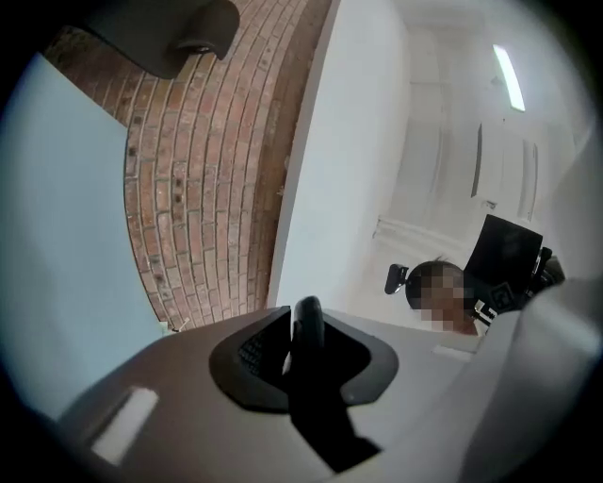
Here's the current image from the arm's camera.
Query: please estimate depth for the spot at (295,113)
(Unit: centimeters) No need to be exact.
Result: about 58cm
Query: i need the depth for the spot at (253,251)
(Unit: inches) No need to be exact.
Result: about 30in
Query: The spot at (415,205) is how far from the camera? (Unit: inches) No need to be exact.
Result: about 54in
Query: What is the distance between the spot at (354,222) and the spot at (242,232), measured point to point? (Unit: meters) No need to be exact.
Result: about 0.86m
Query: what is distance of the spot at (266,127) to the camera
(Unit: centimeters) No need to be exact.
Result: about 53cm
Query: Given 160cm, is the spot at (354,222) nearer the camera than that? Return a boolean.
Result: true
